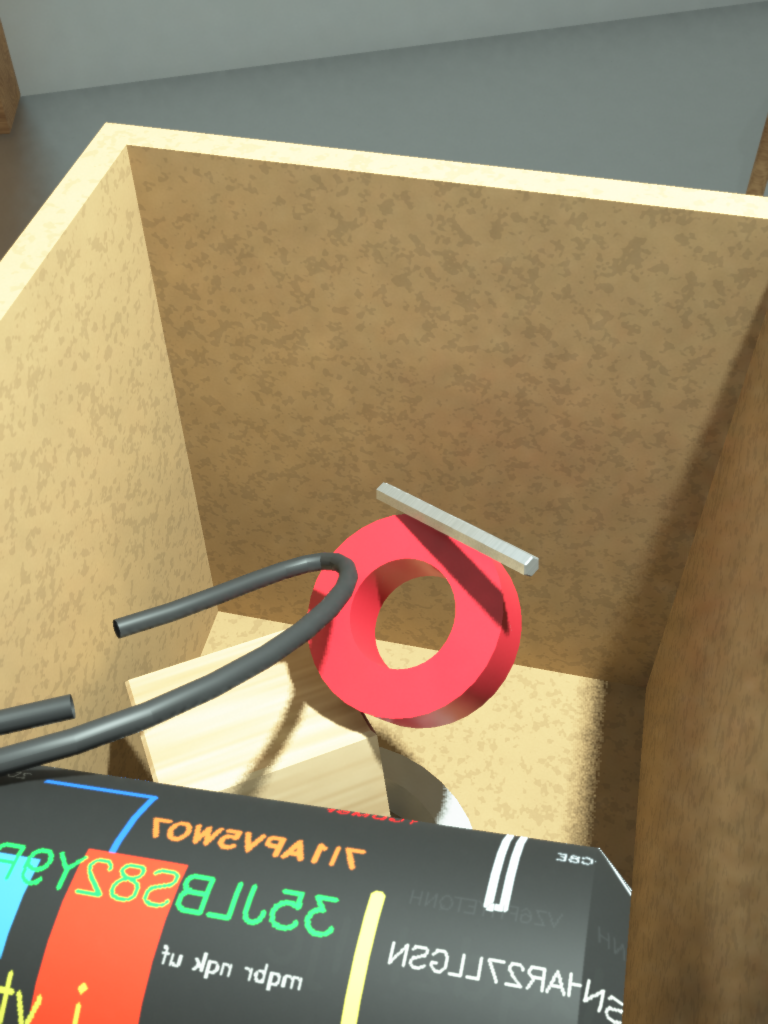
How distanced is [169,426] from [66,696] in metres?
0.167

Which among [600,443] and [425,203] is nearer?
[425,203]

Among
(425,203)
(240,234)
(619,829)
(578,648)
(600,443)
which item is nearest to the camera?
(425,203)

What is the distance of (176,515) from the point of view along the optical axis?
39.5cm

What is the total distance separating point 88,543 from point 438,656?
108mm

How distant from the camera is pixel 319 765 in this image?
1.012 ft

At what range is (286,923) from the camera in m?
0.169

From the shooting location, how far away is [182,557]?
40.9 centimetres

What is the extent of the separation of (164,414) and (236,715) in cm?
10.6

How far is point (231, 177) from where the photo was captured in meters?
0.305

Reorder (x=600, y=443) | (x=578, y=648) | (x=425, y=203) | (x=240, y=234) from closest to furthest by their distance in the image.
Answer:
(x=425, y=203), (x=240, y=234), (x=600, y=443), (x=578, y=648)

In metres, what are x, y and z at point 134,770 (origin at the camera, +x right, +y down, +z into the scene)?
(-0.090, 0.093, 0.394)

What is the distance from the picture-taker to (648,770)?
391mm

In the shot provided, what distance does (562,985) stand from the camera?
157mm

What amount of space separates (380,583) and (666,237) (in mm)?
125

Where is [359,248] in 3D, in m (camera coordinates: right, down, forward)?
(-0.007, -0.075, 0.313)

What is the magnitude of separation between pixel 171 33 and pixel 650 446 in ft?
8.118

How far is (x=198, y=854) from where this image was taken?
0.591 feet

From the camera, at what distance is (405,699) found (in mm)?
301

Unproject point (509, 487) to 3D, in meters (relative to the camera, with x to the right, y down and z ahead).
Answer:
(0.043, -0.008, 0.372)

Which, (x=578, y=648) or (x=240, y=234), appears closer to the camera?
(x=240, y=234)

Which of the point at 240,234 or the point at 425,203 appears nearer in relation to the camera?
the point at 425,203

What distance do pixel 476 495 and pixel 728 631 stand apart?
12.0 cm
